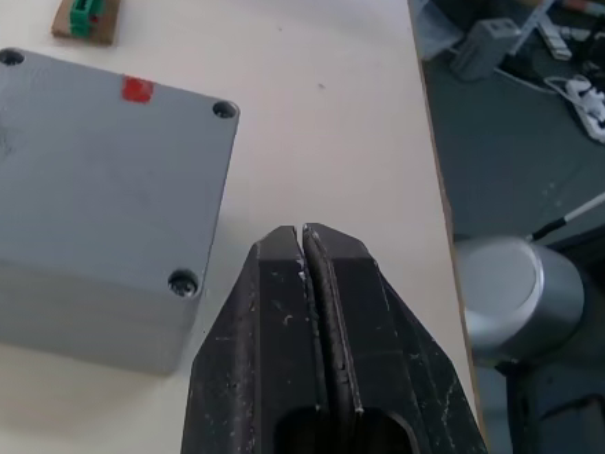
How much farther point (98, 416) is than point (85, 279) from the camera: 1.4 in.
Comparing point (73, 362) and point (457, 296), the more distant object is point (457, 296).
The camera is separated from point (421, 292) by 8.9 in.
